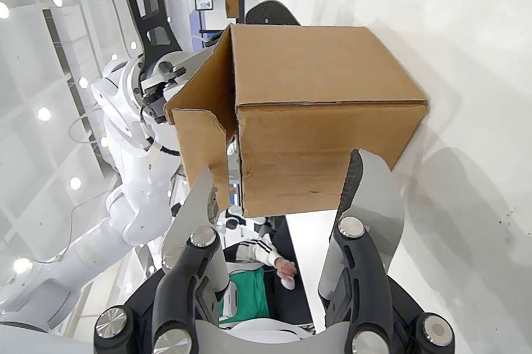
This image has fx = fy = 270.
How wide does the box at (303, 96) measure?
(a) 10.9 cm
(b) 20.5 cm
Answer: a
